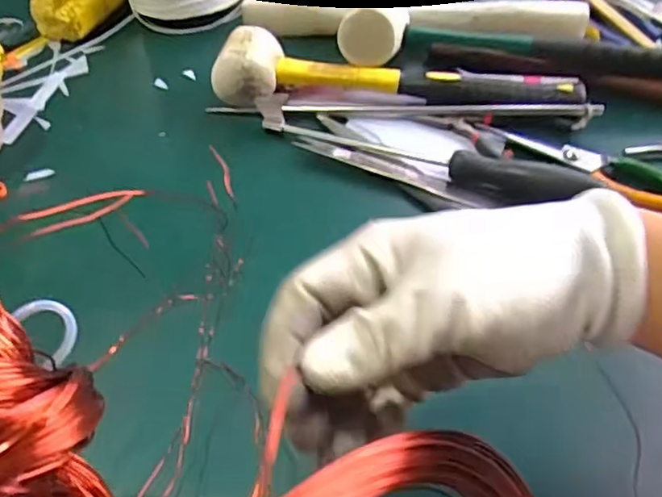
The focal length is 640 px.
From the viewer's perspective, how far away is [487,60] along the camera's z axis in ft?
1.720

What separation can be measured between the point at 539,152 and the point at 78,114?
378 mm

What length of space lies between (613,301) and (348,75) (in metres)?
0.333

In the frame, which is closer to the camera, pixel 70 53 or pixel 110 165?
pixel 110 165

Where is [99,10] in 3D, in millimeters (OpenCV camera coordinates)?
(-228, -234, 629)

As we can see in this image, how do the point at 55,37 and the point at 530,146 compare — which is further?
the point at 55,37

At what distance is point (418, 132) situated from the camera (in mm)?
488

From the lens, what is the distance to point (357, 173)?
0.457m

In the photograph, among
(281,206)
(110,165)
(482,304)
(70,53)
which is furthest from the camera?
(70,53)

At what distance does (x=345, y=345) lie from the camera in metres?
0.221

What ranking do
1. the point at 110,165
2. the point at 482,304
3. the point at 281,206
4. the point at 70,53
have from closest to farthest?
the point at 482,304 → the point at 281,206 → the point at 110,165 → the point at 70,53

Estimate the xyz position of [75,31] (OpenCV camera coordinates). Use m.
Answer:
(-0.244, -0.207, 0.609)

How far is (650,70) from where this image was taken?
48.2 centimetres

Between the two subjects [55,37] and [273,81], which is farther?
[55,37]

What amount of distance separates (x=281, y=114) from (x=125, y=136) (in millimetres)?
130

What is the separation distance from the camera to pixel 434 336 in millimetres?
217

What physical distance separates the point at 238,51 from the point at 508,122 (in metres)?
0.214

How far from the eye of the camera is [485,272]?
217 millimetres

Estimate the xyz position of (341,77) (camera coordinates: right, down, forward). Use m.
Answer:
(0.008, -0.137, 0.511)

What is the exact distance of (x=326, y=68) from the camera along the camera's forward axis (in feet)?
1.683

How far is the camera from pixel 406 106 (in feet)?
1.671

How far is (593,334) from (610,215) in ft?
0.149

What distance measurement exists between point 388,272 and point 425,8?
396 millimetres
